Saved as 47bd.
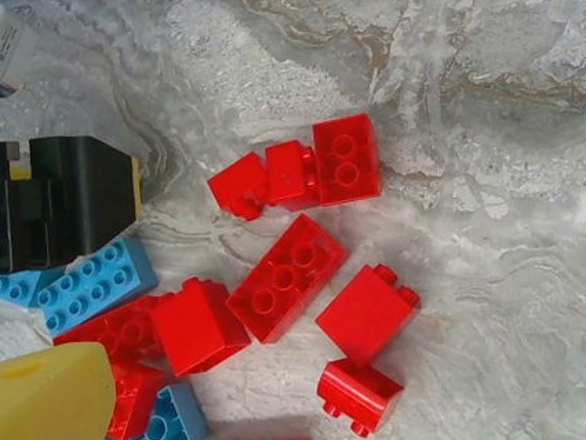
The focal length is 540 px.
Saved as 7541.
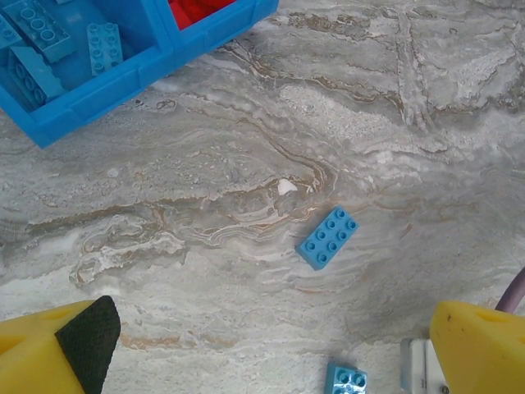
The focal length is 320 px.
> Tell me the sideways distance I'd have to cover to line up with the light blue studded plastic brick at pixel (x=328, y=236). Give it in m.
0.06 meters to the right.
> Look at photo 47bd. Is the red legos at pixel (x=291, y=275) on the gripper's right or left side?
Left.
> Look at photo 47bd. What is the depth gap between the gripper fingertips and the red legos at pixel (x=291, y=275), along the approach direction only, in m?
0.17 meters.
